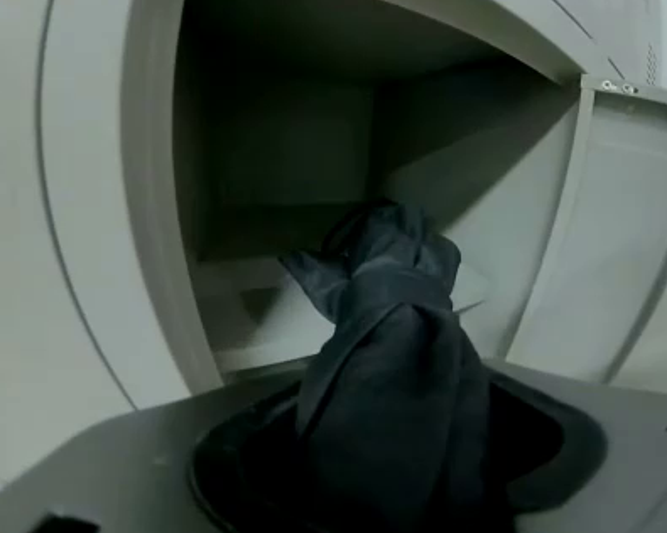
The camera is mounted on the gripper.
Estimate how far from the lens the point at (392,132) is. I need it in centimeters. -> ~38.6 centimeters
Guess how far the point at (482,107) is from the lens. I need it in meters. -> ~0.203 meters
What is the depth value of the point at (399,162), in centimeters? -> ~38.1 centimeters
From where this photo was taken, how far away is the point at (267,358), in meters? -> ~0.163 meters
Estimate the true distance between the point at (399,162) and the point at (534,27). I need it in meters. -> ~0.314 meters
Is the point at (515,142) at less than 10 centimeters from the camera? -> no
